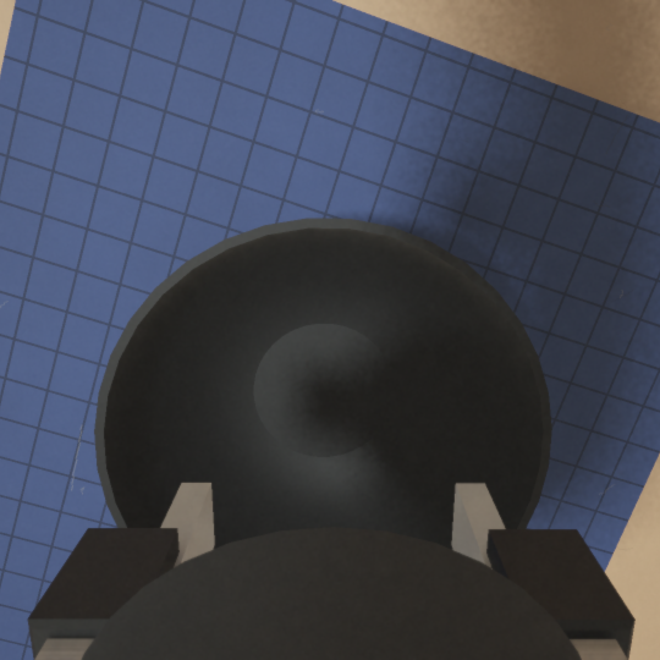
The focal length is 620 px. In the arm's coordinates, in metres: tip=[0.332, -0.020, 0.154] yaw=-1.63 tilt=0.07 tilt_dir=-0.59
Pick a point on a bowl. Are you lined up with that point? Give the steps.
Bowl: pixel (323, 388)
Spot straight below the gripper: (325, 371)
Gap right in the image ≈ -0.001 m
Gap up in the image ≈ -0.007 m
Image right, in the arm's axes = (cos(yaw), sin(yaw)) = (cos(-1.63), sin(-1.63)) = (-0.059, -0.998)
Image up, in the arm's axes = (-sin(yaw), cos(yaw)) = (0.998, -0.059)
Move = gap right · image right + gap up · image up = -0.001 · (-0.059, -0.998) + (-0.007) · (0.998, -0.059) = (-0.007, 0.001) m
Target = tip + move = (0.332, -0.020) + (-0.007, 0.001) = (0.325, -0.019) m
Distance to move = √((-0.007)² + 0.001²) = 0.007 m
Lined up (within 0.02 m)? 0.007 < 0.02, so yes
